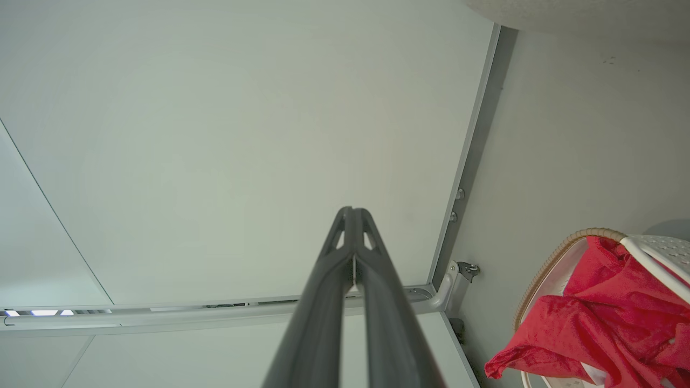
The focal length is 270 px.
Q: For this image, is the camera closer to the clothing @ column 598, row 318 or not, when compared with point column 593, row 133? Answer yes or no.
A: yes
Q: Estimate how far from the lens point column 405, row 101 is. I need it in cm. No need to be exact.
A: ~67 cm
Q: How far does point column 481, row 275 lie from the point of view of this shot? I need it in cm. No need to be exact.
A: ~81 cm
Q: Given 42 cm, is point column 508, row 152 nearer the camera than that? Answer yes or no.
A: no
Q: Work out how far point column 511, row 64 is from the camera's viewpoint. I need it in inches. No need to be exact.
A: ~26 in
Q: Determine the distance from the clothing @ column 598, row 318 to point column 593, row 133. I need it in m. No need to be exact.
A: ~0.32 m
